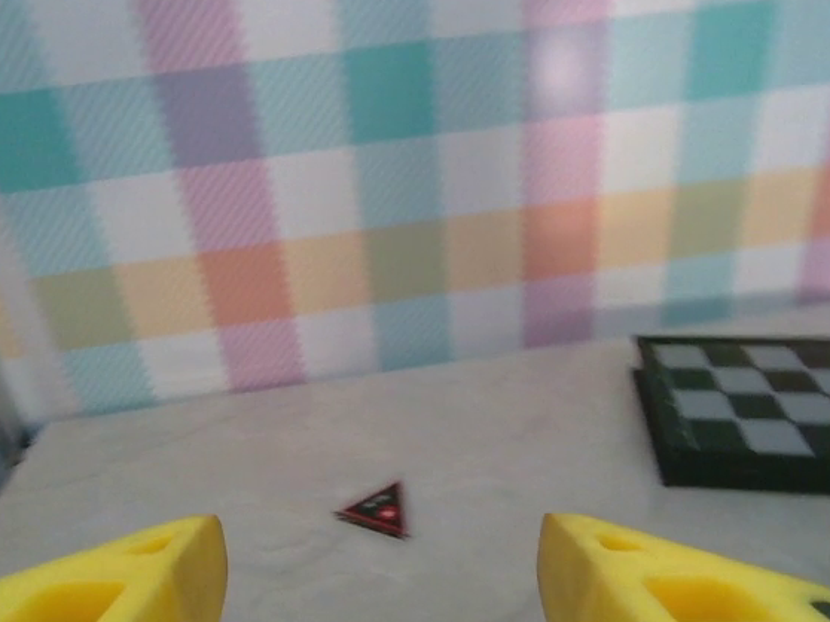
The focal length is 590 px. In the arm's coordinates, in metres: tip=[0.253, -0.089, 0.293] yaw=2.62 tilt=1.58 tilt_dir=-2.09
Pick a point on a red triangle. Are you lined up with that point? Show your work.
Red triangle: at (380, 512)
Where the gripper would land if it went straight down: below the picture
Gap right in the picture ≈ -0.021 m
Gap up in the picture ≈ 0.293 m
Picture right, in the arm's axes = (cos(yaw), sin(yaw)) = (cos(2.62), sin(2.62)) = (-0.867, 0.498)
Picture up, in the arm's axes = (-sin(yaw), cos(yaw)) = (-0.498, -0.867)
Move = gap right · picture right + gap up · picture up = -0.021 · (-0.867, 0.498) + 0.293 · (-0.498, -0.867) = (-0.128, -0.264) m
Goal = tip + move = (0.253, -0.089) + (-0.128, -0.264) = (0.125, -0.353) m
Length of the move = √((-0.128)² + (-0.264)²) = 0.293 m
Lined up (within 0.02 m)? 0.293 ≥ 0.02, so no
